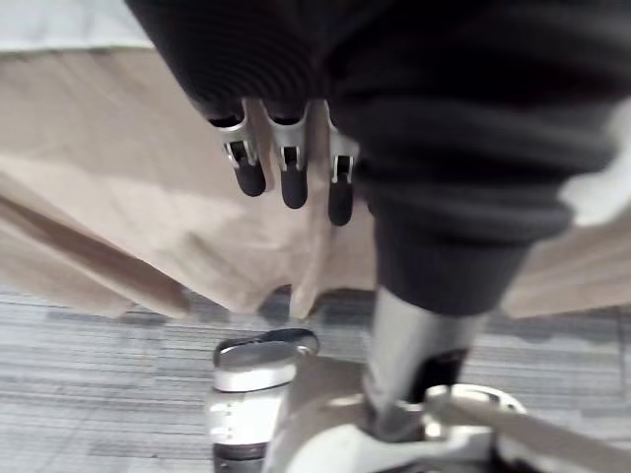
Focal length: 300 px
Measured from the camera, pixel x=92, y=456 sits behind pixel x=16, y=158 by 40.3 centimeters.
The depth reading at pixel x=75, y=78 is 10.6 centimeters.
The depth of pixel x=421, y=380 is 8.4 centimeters.
